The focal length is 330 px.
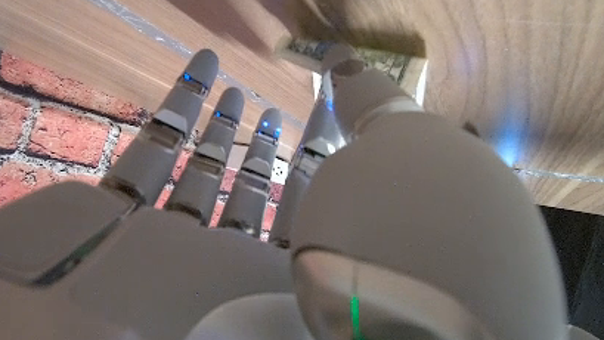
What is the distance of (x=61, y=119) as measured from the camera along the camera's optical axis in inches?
14.69

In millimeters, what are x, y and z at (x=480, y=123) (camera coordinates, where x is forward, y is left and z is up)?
(233, -120, 30)

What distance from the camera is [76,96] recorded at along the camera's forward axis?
38.6cm

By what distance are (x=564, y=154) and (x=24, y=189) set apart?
518 mm

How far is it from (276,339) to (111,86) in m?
0.40

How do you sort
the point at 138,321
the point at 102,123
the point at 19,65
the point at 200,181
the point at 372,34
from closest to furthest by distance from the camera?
the point at 138,321 < the point at 200,181 < the point at 372,34 < the point at 19,65 < the point at 102,123

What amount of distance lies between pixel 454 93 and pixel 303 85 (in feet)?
0.31

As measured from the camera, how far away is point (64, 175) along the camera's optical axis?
38.5 centimetres

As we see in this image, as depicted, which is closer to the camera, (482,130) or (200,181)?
(200,181)

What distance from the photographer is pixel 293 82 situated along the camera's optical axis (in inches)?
8.91

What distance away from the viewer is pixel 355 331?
0.176ft

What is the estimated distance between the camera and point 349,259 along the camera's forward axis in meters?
0.05

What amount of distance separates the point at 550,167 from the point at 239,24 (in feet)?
0.96

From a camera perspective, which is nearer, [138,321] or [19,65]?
[138,321]

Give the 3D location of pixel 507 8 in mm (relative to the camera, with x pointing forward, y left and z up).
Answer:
(117, -70, 52)

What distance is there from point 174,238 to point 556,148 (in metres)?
0.28

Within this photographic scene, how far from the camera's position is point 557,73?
5.99 inches

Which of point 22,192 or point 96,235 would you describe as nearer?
point 96,235

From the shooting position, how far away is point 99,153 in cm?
41.9

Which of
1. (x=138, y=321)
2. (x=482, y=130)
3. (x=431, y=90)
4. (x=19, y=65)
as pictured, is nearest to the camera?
(x=138, y=321)

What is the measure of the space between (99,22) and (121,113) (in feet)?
0.90

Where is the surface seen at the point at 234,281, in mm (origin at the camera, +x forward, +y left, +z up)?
(61, 13, -19)

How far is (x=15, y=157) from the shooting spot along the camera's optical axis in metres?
0.34
